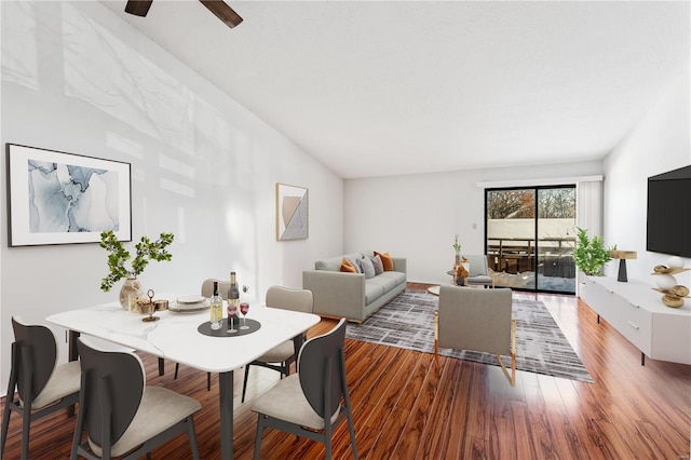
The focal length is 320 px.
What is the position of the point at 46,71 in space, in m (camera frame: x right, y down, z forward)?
(-2.46, -1.30, 2.65)

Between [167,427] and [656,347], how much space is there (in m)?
3.57

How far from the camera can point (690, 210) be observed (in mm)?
3004

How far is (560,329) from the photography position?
12.9 feet

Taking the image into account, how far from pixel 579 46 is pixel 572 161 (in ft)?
11.3

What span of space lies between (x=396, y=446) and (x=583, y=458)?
1.05m

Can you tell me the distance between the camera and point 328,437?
1407mm

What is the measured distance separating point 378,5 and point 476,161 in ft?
12.9

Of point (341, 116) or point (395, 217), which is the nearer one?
point (341, 116)

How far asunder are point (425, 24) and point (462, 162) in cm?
360

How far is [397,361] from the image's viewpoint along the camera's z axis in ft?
10.2

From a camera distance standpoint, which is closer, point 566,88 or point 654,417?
point 654,417

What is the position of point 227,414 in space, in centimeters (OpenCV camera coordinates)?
(-51, 80, 139)

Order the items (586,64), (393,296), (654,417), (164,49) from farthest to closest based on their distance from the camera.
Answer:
(393,296) → (164,49) → (586,64) → (654,417)

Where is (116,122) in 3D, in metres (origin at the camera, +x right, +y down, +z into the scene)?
(-2.25, -1.05, 3.15)

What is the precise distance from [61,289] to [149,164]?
144cm

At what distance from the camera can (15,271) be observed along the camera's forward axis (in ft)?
8.25

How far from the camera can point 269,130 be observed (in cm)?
518

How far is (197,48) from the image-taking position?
3.51 meters

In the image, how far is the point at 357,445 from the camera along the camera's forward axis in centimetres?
194

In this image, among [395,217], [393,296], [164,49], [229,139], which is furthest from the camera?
[395,217]

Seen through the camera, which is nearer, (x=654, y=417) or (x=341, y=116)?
(x=654, y=417)

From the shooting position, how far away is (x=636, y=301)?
9.78ft
